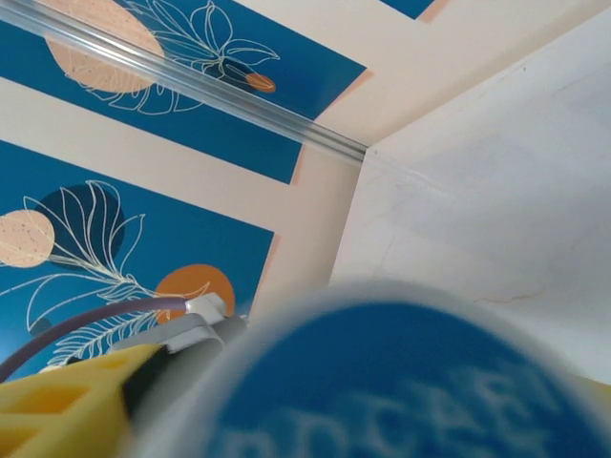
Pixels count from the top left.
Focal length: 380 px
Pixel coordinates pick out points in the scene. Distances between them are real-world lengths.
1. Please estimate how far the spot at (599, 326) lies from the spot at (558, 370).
I get 4.5 cm.
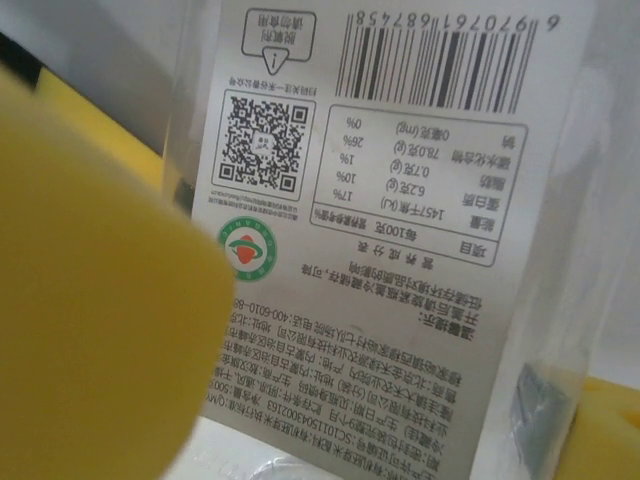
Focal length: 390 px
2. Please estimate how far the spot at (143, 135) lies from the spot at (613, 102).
I get 14.5 cm.
